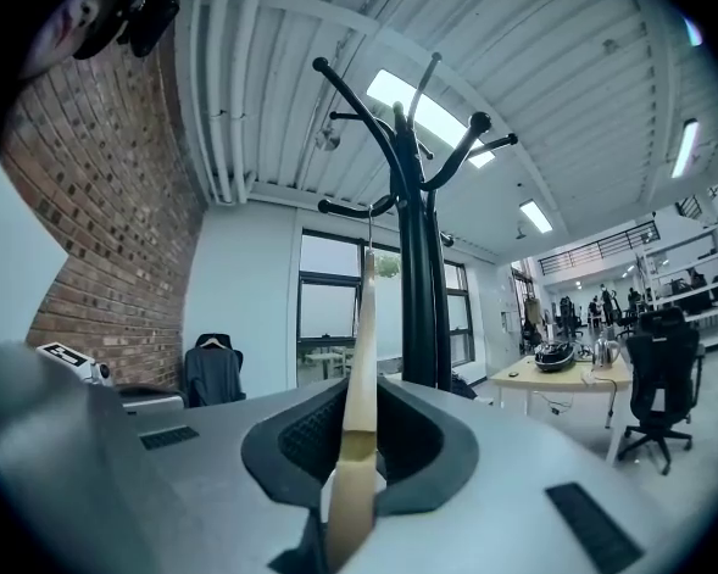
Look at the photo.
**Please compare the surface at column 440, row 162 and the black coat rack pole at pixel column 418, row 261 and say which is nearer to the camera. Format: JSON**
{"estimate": "black coat rack pole at pixel column 418, row 261"}

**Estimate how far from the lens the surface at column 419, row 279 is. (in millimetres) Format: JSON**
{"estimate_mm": 189}

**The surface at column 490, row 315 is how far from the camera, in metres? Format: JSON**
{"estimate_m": 3.235}

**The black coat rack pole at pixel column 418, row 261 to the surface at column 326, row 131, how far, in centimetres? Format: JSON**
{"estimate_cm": 139.9}

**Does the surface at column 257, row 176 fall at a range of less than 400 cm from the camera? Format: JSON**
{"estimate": true}

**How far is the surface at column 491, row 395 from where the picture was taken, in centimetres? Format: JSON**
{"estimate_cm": 243.8}

